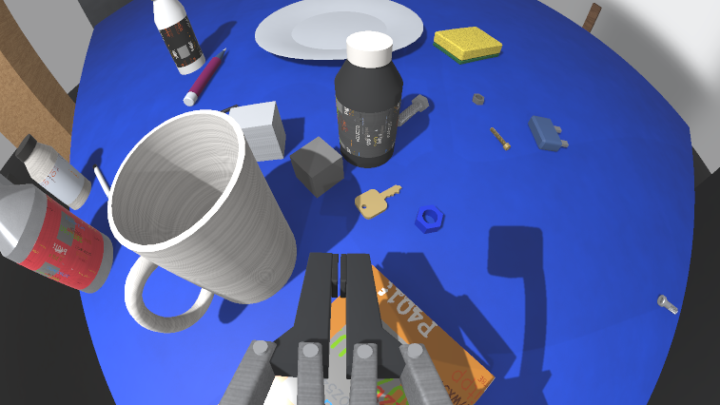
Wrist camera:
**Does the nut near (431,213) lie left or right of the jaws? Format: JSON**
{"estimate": "right"}

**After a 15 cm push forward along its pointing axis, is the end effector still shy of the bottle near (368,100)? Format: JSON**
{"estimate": false}

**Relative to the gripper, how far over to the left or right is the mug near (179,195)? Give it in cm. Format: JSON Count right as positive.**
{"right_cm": -10.8}

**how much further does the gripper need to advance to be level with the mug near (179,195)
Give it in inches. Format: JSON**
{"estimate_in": 2.3}

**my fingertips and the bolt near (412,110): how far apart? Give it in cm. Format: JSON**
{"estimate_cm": 20.2}

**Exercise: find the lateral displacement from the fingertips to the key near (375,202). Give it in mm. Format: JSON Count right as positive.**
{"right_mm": 26}

